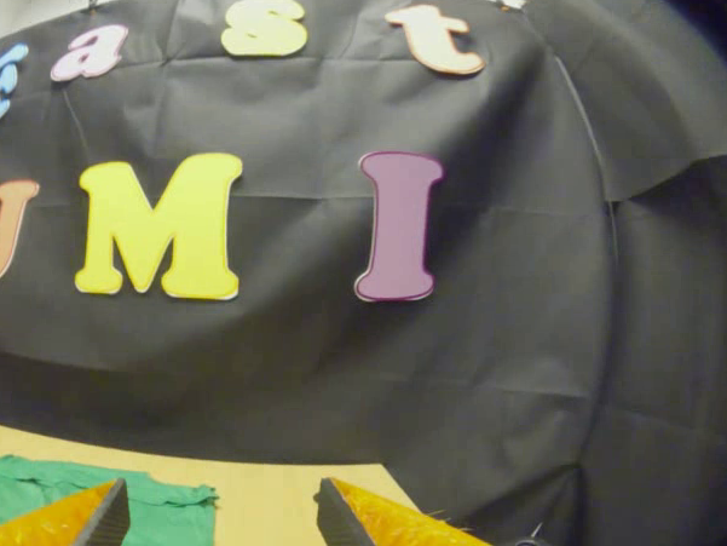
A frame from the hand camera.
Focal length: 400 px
farther-by point 10,414 vs the shirt @ 159,522 - 15.4 centimetres
point 63,213 camera range - 61.1 centimetres
closer to camera (point 505,214 vs point 165,527) - Point 165,527
point-to-point distance point 230,218–the shirt @ 159,522 - 58.4 centimetres
